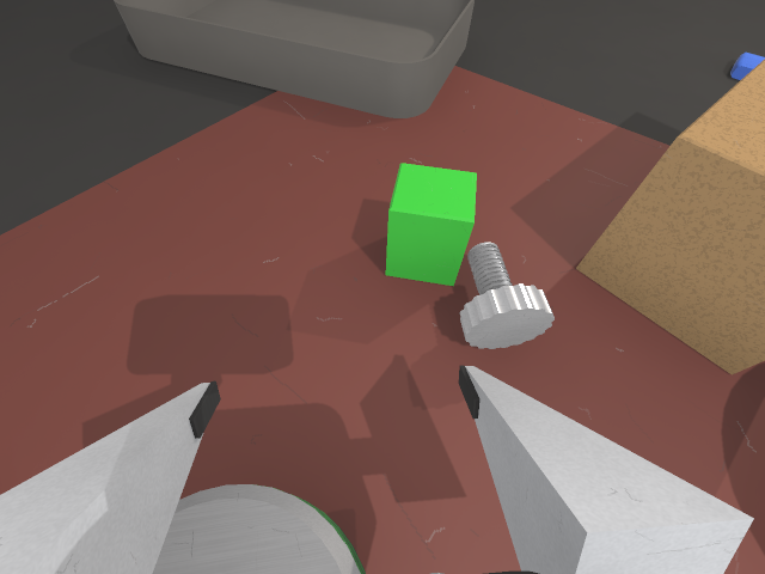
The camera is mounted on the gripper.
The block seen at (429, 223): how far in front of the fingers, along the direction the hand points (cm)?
Looks like 5.7 cm.

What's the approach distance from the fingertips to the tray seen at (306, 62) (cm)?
The tray seen at (306, 62): 22.4 cm.

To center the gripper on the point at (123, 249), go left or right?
It's left for the point at (123, 249).

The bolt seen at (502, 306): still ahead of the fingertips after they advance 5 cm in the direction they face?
No.

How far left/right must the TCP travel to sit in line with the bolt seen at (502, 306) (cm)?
Close to 6.4 cm to the right.

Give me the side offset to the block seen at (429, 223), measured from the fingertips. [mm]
About 38 mm to the right, I think.

